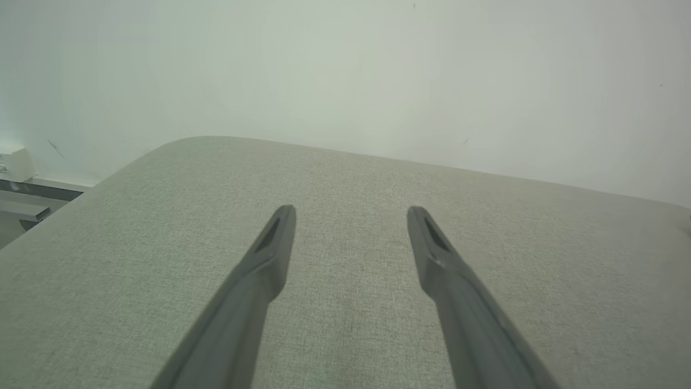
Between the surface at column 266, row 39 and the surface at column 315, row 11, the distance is 0.111 meters.
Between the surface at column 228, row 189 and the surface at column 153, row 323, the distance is 0.171 meters.
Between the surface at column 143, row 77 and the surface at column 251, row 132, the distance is 0.257 meters.
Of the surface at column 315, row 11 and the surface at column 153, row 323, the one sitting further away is the surface at column 315, row 11.
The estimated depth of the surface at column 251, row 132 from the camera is 0.654 meters.
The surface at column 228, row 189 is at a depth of 0.326 meters.
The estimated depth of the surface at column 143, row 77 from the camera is 0.599 meters.
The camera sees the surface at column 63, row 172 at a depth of 0.720 meters.
